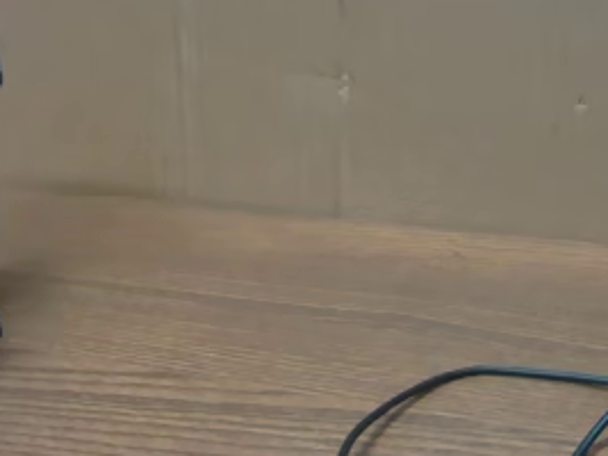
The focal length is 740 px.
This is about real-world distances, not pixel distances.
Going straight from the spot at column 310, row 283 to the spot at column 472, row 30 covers 223 millimeters.
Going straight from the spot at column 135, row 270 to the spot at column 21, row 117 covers 238 millimeters.
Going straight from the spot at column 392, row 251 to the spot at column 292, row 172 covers 120 millimeters.
